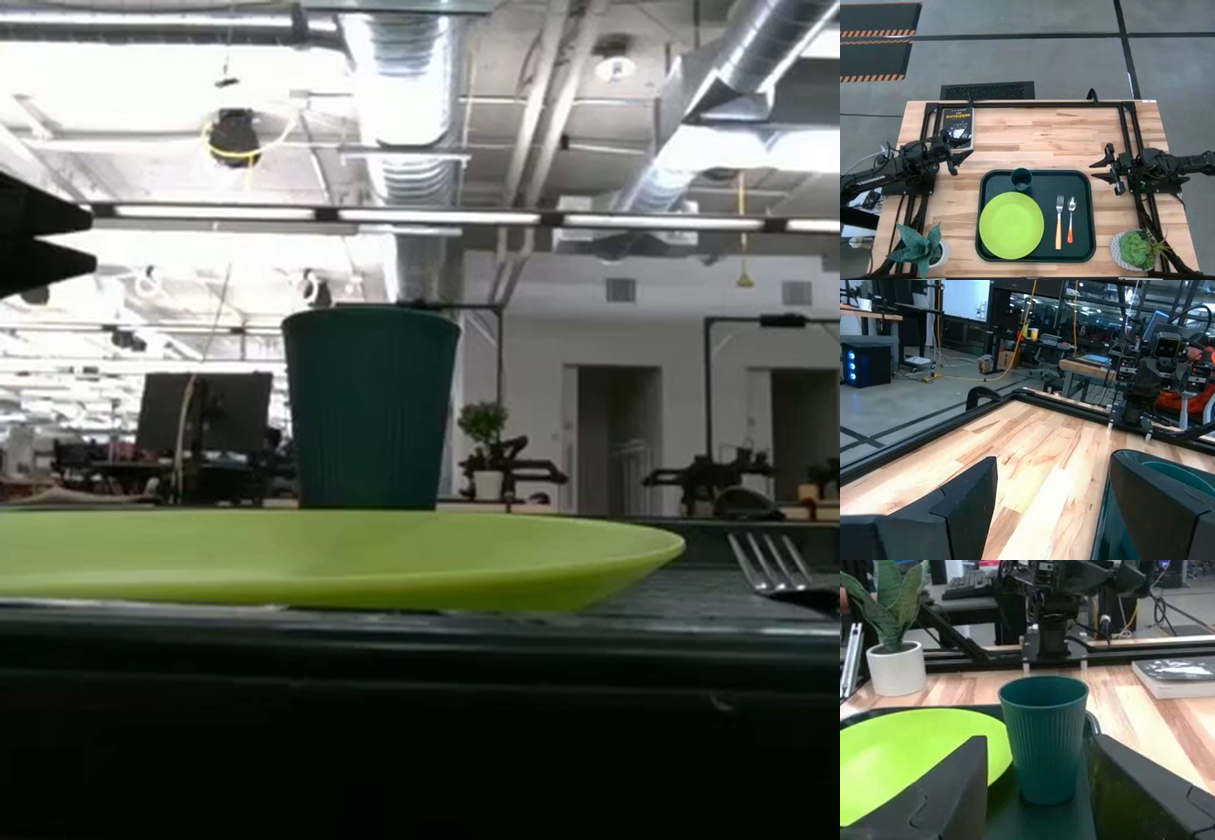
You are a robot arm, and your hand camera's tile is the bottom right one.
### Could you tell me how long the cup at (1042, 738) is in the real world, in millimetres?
Approx. 124 millimetres.

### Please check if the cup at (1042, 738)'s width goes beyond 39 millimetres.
Yes.

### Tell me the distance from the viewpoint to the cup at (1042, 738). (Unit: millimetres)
Approx. 339 millimetres.

